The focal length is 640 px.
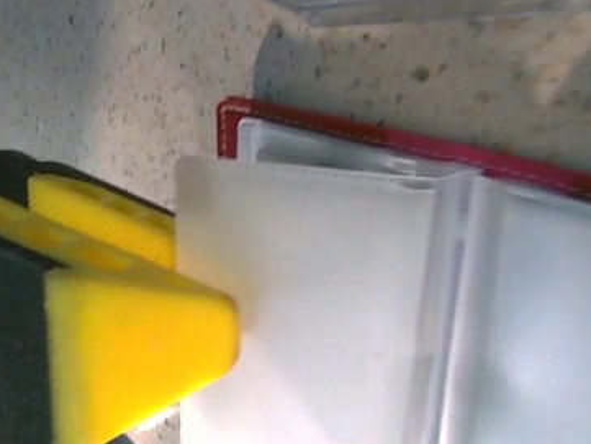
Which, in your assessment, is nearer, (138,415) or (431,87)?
(138,415)

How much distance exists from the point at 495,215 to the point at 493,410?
0.039 m

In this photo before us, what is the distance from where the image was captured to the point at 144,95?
0.739 feet

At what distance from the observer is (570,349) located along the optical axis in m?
0.113

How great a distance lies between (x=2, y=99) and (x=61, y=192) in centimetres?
23.0

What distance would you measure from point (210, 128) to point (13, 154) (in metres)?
0.061

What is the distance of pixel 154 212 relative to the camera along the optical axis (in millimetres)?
163

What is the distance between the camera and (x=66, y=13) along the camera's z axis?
0.261m

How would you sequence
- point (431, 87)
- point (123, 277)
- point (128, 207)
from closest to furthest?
1. point (123, 277)
2. point (431, 87)
3. point (128, 207)

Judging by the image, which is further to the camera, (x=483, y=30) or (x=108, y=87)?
(x=108, y=87)

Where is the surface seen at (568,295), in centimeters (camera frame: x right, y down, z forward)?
(4.6, 1.3, 11.1)

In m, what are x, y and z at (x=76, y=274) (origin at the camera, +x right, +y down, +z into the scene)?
(-0.037, 0.009, 0.105)

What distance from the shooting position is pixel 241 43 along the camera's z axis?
0.179 m

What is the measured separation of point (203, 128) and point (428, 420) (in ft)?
0.366

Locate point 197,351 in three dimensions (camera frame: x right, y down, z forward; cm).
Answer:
(-1.9, 2.5, 12.0)

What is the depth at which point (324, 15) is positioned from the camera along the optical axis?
0.504 ft

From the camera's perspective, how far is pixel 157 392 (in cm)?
11.5

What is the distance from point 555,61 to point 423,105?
2.9 centimetres

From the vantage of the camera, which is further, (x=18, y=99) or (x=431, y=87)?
(x=18, y=99)

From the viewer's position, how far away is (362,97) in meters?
0.150

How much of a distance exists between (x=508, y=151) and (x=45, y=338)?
0.091 m

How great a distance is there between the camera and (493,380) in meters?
0.126

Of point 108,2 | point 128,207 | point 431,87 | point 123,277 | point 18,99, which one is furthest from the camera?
point 18,99
